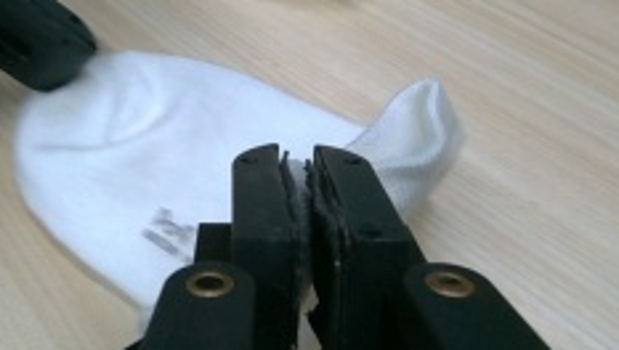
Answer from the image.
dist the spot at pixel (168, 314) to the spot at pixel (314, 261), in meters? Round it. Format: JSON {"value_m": 0.03}
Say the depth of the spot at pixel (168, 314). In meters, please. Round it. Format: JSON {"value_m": 0.06}
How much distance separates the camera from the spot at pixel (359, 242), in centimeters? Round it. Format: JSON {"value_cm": 7}
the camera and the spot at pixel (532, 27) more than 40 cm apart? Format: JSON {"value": false}
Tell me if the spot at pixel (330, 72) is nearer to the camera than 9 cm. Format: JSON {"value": false}
